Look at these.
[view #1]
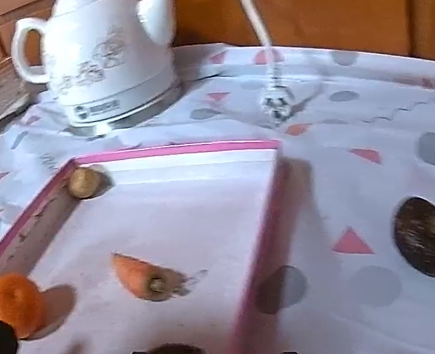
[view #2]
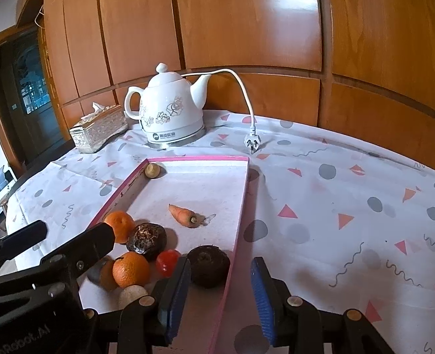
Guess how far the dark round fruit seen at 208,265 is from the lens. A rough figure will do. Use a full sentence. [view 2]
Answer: The z-distance from the camera to the dark round fruit seen at 208,265 is 7 in.
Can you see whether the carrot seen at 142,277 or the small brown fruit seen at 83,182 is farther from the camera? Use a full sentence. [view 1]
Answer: Ranking the carrot seen at 142,277 and the small brown fruit seen at 83,182 by depth, the farther comes out as the small brown fruit.
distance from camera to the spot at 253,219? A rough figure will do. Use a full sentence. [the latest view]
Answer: The spot at 253,219 has a depth from the camera of 9 in.
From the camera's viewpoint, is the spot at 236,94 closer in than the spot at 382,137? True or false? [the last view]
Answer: false
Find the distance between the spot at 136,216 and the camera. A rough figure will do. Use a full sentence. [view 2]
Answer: The camera is separated from the spot at 136,216 by 11 in.
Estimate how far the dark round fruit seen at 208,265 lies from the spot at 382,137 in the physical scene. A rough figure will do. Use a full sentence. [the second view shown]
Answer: A straight line from the spot at 382,137 to the dark round fruit seen at 208,265 would be 18 in long.
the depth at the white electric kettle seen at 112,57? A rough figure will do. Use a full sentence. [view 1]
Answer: The white electric kettle seen at 112,57 appears at a camera distance of 17 in.
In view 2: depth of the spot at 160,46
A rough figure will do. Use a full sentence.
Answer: The distance between the lens and the spot at 160,46 is 21 in.
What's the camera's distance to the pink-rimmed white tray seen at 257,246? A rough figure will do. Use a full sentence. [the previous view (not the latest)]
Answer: The camera is separated from the pink-rimmed white tray seen at 257,246 by 8 in.
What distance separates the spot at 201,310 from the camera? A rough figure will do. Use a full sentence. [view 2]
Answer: The z-distance from the camera to the spot at 201,310 is 6 in.
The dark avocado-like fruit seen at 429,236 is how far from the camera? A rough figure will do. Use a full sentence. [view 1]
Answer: Along the camera's viewing axis, the dark avocado-like fruit seen at 429,236 is 8 in out.
